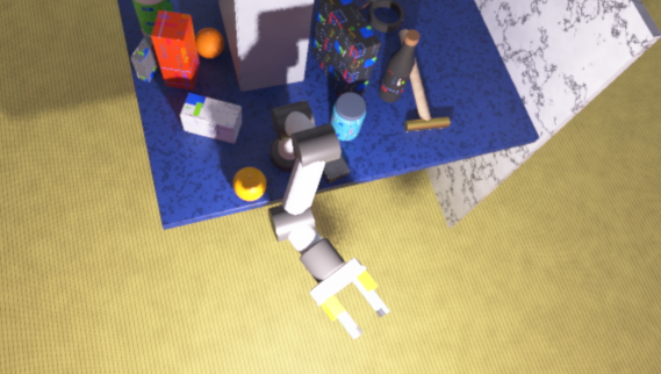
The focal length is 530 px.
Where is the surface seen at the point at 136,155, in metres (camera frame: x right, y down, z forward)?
(-0.745, -0.123, 2.020)

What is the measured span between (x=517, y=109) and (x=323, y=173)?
0.552 metres

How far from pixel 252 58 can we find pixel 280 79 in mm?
128

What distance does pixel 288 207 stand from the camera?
1012 millimetres

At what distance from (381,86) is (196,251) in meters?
0.957

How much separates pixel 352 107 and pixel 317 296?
0.469 meters

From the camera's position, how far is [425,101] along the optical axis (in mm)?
1371

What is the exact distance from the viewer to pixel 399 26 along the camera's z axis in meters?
1.466

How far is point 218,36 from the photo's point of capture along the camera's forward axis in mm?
1328

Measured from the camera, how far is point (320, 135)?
0.978 metres

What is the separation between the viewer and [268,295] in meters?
1.881

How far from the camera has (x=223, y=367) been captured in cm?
177.1

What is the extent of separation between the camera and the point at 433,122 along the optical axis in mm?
1347

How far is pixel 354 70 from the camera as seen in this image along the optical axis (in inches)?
48.75

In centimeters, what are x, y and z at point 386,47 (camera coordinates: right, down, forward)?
(14.9, -37.5, 144.9)

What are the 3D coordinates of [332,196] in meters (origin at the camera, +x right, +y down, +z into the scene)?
(0.008, 0.038, 2.054)
